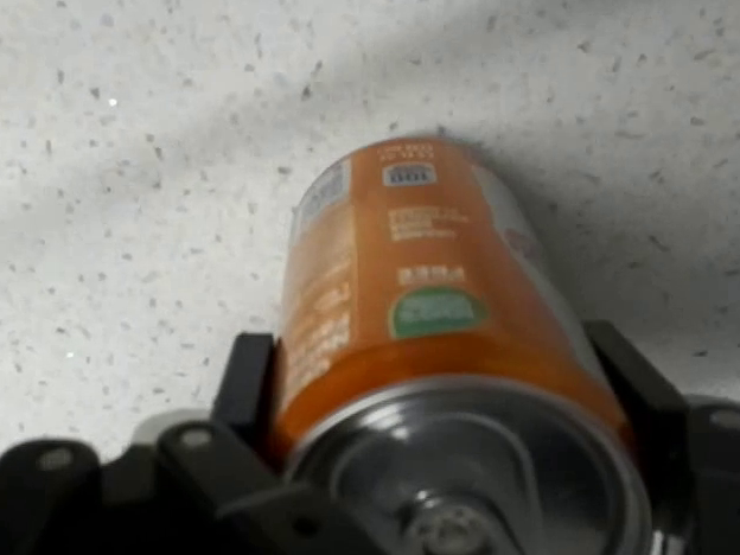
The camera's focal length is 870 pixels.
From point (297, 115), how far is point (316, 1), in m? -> 0.027 meters
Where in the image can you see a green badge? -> (435, 312)
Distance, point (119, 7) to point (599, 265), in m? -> 0.133 meters
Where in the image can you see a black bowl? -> can't see any black bowl
